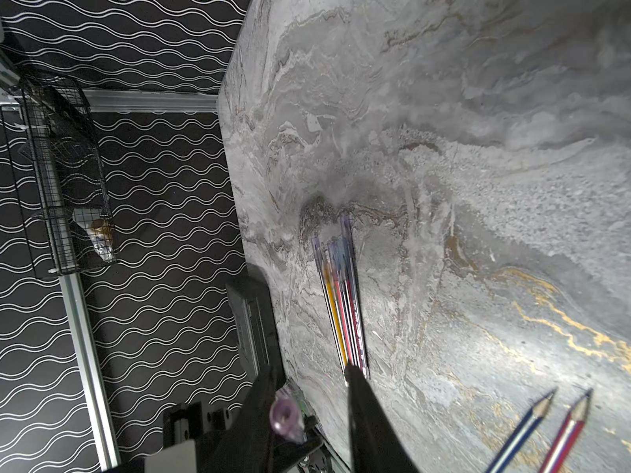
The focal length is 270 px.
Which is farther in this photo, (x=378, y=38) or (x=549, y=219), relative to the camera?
(x=378, y=38)

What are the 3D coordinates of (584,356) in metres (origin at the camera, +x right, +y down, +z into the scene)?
(0.147, 0.061, 0.146)

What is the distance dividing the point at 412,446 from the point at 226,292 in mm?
558

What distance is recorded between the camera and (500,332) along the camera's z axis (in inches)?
7.17

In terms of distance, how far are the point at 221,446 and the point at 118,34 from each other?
0.674 metres

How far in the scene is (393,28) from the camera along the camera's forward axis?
20.9cm

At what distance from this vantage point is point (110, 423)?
630 mm

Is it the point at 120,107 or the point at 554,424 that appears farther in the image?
the point at 120,107

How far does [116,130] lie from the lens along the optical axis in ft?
2.185

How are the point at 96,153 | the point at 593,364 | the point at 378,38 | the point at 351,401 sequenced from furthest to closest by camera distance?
1. the point at 96,153
2. the point at 378,38
3. the point at 593,364
4. the point at 351,401

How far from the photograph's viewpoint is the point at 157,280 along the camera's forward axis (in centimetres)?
69.5

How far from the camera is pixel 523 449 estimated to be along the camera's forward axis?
0.183 meters

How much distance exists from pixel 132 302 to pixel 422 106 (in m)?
0.754

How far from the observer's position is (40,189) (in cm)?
56.4

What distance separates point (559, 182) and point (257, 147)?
45.8 centimetres

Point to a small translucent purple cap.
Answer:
(285, 420)

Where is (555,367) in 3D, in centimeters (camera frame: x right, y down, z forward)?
(14.3, 7.3, 15.9)

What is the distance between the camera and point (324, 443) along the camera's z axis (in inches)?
19.29
